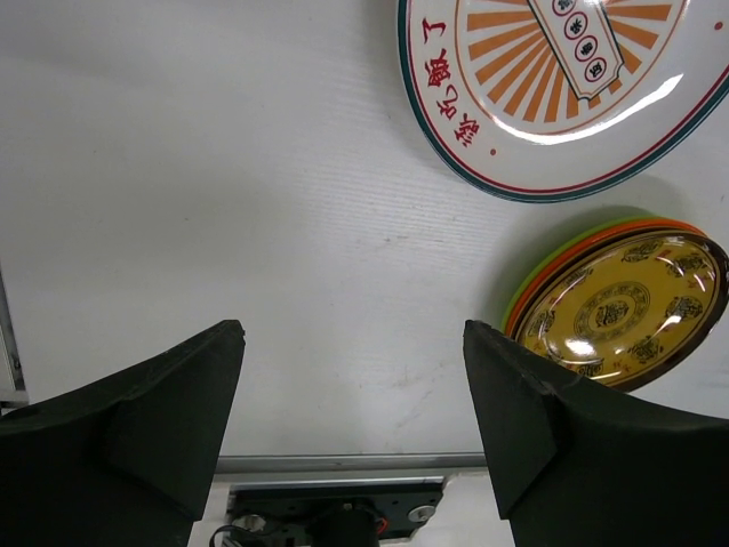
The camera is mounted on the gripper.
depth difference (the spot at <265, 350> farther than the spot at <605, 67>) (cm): 7.6
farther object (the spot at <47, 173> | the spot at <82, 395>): spot at <47, 173>
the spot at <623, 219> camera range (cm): 26.7
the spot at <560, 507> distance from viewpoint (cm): 7.5
